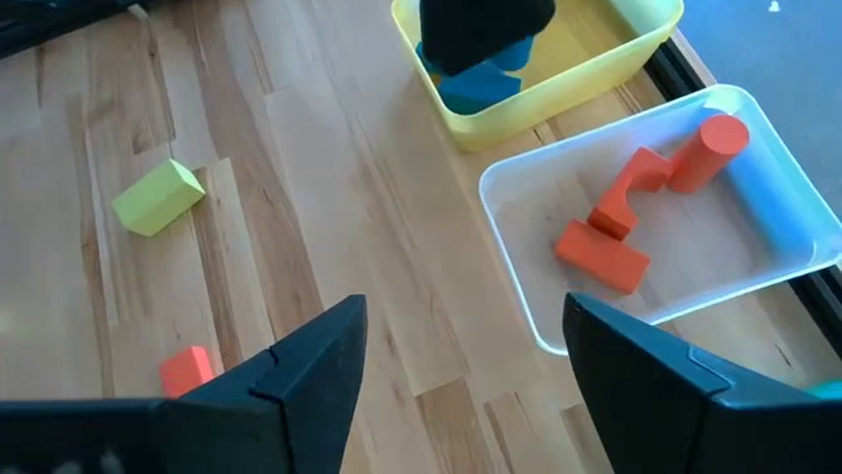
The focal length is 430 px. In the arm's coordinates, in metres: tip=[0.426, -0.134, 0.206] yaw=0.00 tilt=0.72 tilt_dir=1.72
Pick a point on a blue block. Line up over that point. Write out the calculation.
Blue block: pixel (478, 87)
Where the gripper would land: (482, 363)
Offset right in the image ≈ 0.005 m
Offset up in the image ≈ 0.213 m
Image right, in the arm's axes = (cos(yaw), sin(yaw)) = (cos(0.00), sin(0.00)) = (1.000, 0.000)
Image up, in the arm's axes = (-sin(yaw), cos(yaw)) = (0.000, 1.000)
Move = offset right × image right + offset up × image up = 0.005 × (1.000, 0.000) + 0.213 × (0.000, 1.000) = (0.005, 0.213) m
Target = tip + move = (0.426, -0.134) + (0.005, 0.213) = (0.431, 0.079) m
Distance to move = √(0.005² + 0.213²) = 0.213 m
Lined up already (within 0.02 m)? 0.213 ≥ 0.02, so no
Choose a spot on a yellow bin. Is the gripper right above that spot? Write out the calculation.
Yellow bin: pixel (603, 34)
Where the gripper would land: (482, 363)
Offset right in the image ≈ 0.117 m
Offset up in the image ≈ 0.276 m
Image right, in the arm's axes = (cos(yaw), sin(yaw)) = (cos(0.00), sin(0.00)) = (1.000, 0.000)
Image up, in the arm's axes = (-sin(yaw), cos(yaw)) = (0.000, 1.000)
Move = offset right × image right + offset up × image up = 0.117 × (1.000, 0.000) + 0.276 × (0.000, 1.000) = (0.117, 0.276) m
Target = tip + move = (0.426, -0.134) + (0.117, 0.276) = (0.543, 0.142) m
Distance to move = √(0.117² + 0.276²) = 0.300 m
Lined up (within 0.02 m)? 0.300 ≥ 0.02, so no
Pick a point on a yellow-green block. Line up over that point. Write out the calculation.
Yellow-green block: pixel (167, 191)
Where the gripper would land: (482, 363)
Offset right in the image ≈ -0.251 m
Offset up in the image ≈ 0.134 m
Image right, in the arm's axes = (cos(yaw), sin(yaw)) = (cos(0.00), sin(0.00)) = (1.000, 0.000)
Image up, in the arm's axes = (-sin(yaw), cos(yaw)) = (0.000, 1.000)
Move = offset right × image right + offset up × image up = -0.251 × (1.000, 0.000) + 0.134 × (0.000, 1.000) = (-0.251, 0.134) m
Target = tip + move = (0.426, -0.134) + (-0.251, 0.134) = (0.175, 0.000) m
Distance to move = √((-0.251)² + 0.134²) = 0.285 m
Lined up already (within 0.02 m)? 0.285 ≥ 0.02, so no
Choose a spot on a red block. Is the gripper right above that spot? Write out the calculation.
Red block: pixel (186, 369)
Where the gripper would land: (482, 363)
Offset right in the image ≈ -0.218 m
Offset up in the image ≈ -0.005 m
Image right, in the arm's axes = (cos(yaw), sin(yaw)) = (cos(0.00), sin(0.00)) = (1.000, 0.000)
Image up, in the arm's axes = (-sin(yaw), cos(yaw)) = (0.000, 1.000)
Move = offset right × image right + offset up × image up = -0.218 × (1.000, 0.000) + (-0.005) × (0.000, 1.000) = (-0.218, -0.005) m
Target = tip + move = (0.426, -0.134) + (-0.218, -0.005) = (0.208, -0.139) m
Distance to move = √((-0.218)² + (-0.005)²) = 0.218 m
Lined up (within 0.02 m)? 0.218 ≥ 0.02, so no
